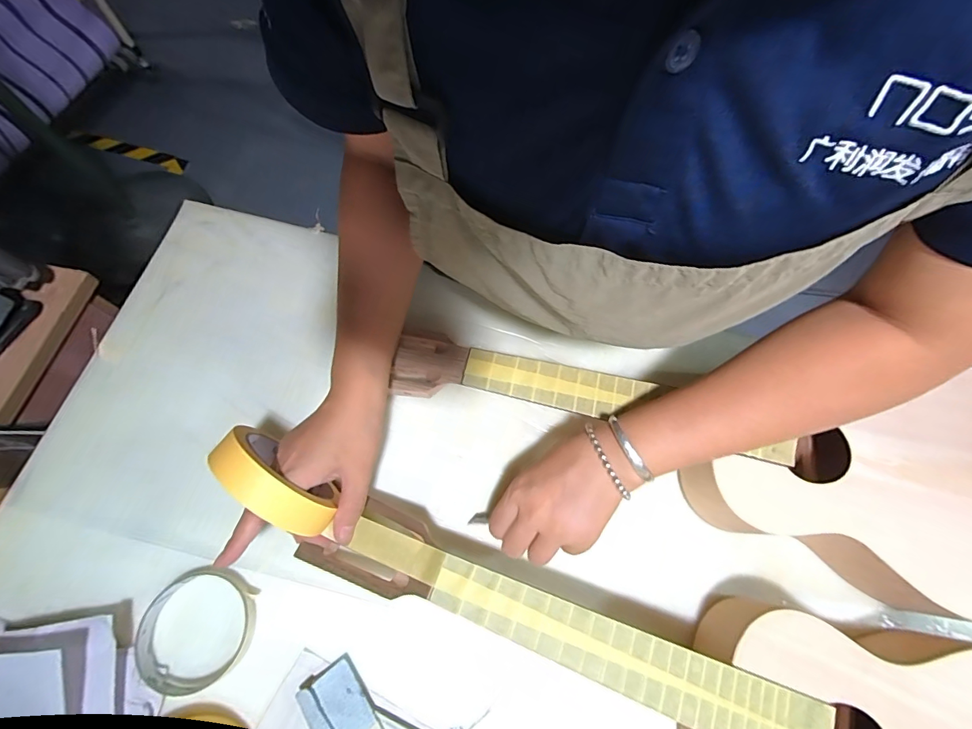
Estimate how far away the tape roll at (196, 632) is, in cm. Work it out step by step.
Edge pixels: (195, 567), (195, 693)
Real span ≈ 9.9 cm
Apparent span = 693 - 567 = 126 px
Focal length ≈ 430 px
Distance = focal length · real span / apparent span = 430 · 9.9 / 126 = 33.8 cm
